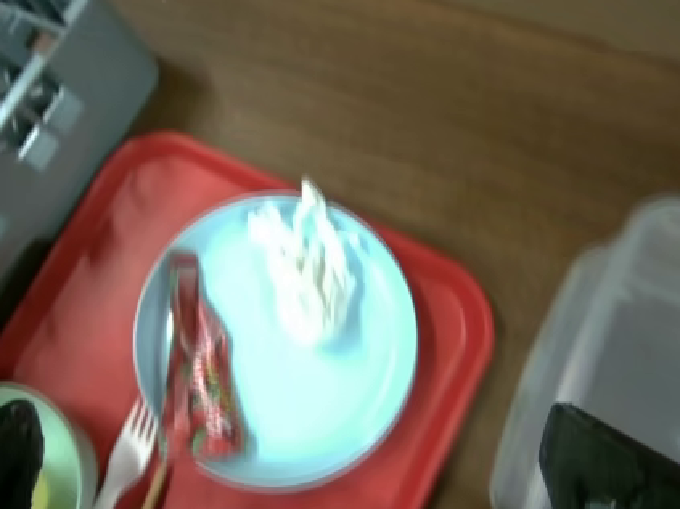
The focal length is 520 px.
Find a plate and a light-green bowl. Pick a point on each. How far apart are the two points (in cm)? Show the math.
Plate: pixel (322, 395), depth ≈ 33.6 cm
Light-green bowl: pixel (68, 456), depth ≈ 30.9 cm
Offset in the image plane ≈ 15.6 cm
Depth offset = 33.6 − 30.9 = 2.7 cm
Total distance = √(offset in the image plane² + depth offset²) = √(15.6² + 2.7²) = 15.8 cm
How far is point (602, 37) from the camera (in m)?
0.381
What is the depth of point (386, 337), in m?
0.335
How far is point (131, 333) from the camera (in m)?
0.367
